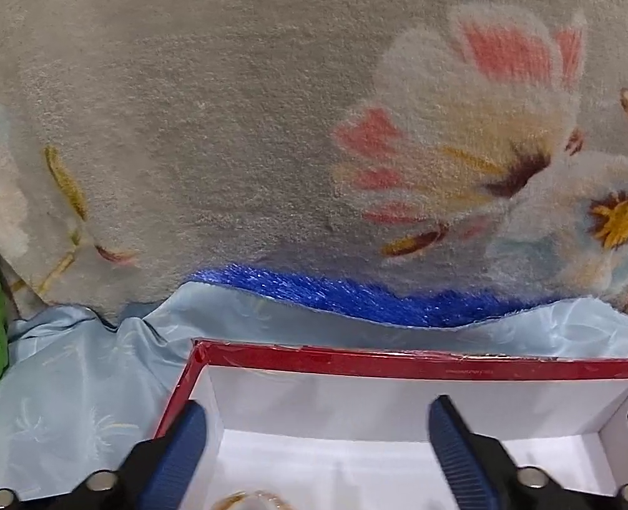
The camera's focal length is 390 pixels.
If you measured straight from the point at (319,137) to the point at (567,354) with a ruler, what would you get in mm?
285 millimetres

the point at (567,354) vs the point at (52,72), which is further away
The point at (567,354)

In this image, which is closer: the point at (352,258) or the point at (409,439)?
The point at (409,439)

Estimate the camera's range to the point at (560,169). Use mm.
251 millimetres

what depth is the point at (319,137) at
Use mm.
255 millimetres

Need depth of the point at (543,103) from the camera. Use mm.
219 millimetres

